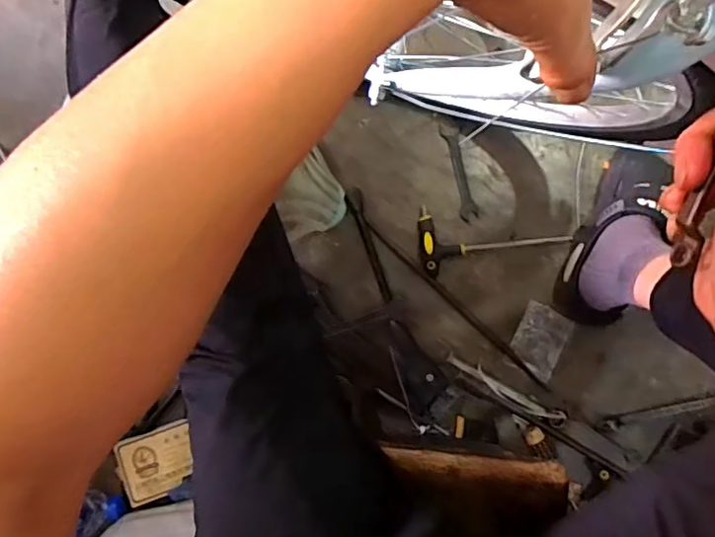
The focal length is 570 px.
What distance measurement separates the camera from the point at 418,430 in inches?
31.27

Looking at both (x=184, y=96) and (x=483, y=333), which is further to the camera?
(x=483, y=333)

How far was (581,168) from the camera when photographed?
807 mm

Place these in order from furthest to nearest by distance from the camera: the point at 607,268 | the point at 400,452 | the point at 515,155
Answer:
the point at 515,155
the point at 607,268
the point at 400,452

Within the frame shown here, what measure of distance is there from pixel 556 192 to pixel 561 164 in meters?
0.042

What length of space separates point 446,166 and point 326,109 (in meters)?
0.658

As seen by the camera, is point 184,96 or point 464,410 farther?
point 464,410

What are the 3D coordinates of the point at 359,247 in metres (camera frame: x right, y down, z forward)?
(0.003, -0.030, 0.810)

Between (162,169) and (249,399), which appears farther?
(249,399)

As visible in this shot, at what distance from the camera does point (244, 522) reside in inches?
17.42

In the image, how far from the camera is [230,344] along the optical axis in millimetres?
472

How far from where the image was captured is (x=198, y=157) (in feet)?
0.526

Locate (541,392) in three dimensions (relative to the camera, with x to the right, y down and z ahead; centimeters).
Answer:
(25.6, 17.3, 79.8)

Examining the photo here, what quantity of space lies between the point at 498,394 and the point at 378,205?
0.312m

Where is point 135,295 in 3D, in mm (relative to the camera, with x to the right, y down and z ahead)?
(-67, 8, 174)

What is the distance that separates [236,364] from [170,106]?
33.2 cm

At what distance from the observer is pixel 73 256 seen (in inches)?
6.25

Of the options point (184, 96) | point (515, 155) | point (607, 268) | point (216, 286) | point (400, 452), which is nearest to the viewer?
point (184, 96)

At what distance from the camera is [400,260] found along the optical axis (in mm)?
801

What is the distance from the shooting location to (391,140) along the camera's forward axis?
2.706ft

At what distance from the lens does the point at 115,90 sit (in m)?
0.166

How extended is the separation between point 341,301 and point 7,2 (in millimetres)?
681

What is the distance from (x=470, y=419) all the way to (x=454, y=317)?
14.4cm
